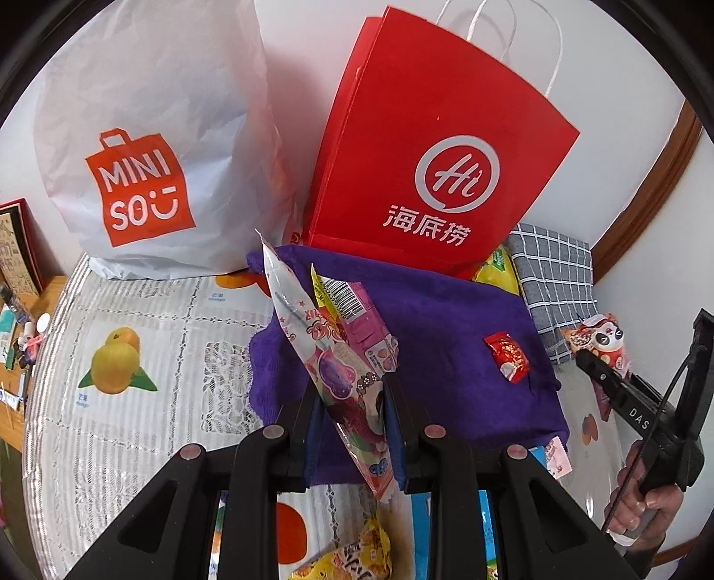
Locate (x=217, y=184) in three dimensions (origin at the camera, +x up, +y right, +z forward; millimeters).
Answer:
(88, -94, 162)

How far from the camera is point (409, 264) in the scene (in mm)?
303

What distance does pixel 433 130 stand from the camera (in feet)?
0.577

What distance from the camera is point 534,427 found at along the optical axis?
0.253m

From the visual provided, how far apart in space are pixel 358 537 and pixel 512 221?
0.342 m

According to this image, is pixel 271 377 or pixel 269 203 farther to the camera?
pixel 269 203

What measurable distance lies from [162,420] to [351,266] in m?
0.229

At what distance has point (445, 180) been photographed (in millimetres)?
217

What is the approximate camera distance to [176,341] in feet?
0.671

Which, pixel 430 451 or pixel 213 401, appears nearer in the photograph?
pixel 430 451

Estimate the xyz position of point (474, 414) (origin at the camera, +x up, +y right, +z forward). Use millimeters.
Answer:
(-109, 127, 252)

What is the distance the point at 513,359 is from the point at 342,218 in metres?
0.252

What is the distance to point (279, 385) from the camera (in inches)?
7.27

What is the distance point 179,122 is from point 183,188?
5.3 cm

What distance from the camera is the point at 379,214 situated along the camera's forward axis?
249 mm

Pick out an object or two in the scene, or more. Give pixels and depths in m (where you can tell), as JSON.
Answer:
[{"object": "long clear candy packet", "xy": [330, 353]}, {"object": "red paper bag", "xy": [427, 157], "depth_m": 0.198}, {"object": "small red sweet packet", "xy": [509, 357], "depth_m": 0.289}, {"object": "pink barcode packet", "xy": [358, 313], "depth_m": 0.192}, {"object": "purple towel", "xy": [446, 320], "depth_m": 0.315}, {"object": "fruit-print tablecloth", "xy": [134, 357], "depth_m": 0.181}]

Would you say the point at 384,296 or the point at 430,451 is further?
the point at 384,296

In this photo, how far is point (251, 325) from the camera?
238 millimetres
